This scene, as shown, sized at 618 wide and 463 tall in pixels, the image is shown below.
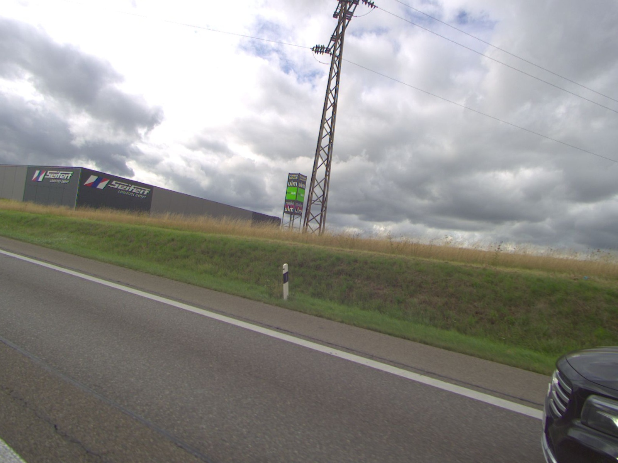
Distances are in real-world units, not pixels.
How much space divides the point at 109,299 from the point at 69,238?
47.0ft

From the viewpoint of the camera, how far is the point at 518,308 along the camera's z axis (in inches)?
356

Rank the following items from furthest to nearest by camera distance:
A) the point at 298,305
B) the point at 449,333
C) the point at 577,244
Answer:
the point at 577,244 → the point at 298,305 → the point at 449,333

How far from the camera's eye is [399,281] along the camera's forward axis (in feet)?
35.4

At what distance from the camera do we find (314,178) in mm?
20741

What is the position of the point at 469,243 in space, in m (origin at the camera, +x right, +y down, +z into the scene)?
(5.83, 0.42, 13.70)

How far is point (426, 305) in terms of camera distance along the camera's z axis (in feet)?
31.9

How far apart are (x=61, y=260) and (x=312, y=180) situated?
1301 cm

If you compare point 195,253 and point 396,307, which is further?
point 195,253

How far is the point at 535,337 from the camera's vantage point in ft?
26.8

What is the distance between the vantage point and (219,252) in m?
14.5

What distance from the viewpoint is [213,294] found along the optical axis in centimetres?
920

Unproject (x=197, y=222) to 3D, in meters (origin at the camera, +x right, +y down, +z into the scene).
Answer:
(-5.94, -0.47, 20.45)

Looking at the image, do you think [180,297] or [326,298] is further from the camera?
[326,298]

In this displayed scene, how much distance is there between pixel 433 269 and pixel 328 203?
10.5 metres

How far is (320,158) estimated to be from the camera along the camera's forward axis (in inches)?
821

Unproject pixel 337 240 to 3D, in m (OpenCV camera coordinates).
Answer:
(1.18, 0.38, 15.93)

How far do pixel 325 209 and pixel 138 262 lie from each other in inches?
395

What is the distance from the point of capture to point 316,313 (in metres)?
8.45

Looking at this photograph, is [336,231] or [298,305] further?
[336,231]

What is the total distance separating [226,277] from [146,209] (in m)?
15.6

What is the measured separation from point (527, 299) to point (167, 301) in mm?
8281

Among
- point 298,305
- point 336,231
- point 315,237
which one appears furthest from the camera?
point 336,231
